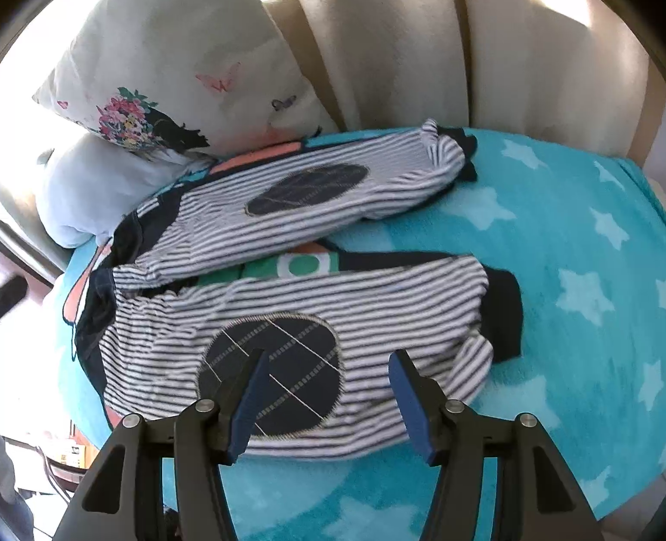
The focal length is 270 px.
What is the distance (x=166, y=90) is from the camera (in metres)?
0.173

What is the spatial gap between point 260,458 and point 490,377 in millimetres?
154

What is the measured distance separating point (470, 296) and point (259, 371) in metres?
0.119

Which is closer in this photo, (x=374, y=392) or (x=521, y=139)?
(x=374, y=392)

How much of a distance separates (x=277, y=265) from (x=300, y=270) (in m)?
0.020

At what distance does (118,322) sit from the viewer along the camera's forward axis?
0.205 m

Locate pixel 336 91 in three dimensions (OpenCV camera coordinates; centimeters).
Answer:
(0.5, -20.3, 25.0)

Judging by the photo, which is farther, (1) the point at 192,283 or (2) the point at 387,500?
(1) the point at 192,283

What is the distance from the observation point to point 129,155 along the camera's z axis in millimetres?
278

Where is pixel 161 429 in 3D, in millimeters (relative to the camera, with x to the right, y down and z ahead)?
(-55, 50, 60)

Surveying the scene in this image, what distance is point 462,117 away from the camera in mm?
255

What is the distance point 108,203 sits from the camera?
292 millimetres

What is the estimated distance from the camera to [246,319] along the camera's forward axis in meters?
0.185

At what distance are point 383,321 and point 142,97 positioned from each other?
0.302 metres

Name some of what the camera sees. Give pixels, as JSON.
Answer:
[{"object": "turquoise star blanket", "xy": [568, 290]}, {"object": "pale blue pillow", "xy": [95, 191]}, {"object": "floral pillow", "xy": [160, 75]}]

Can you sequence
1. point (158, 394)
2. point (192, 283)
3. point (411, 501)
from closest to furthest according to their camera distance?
point (411, 501), point (158, 394), point (192, 283)

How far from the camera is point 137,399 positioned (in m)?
0.165

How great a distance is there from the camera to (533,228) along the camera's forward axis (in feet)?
0.556
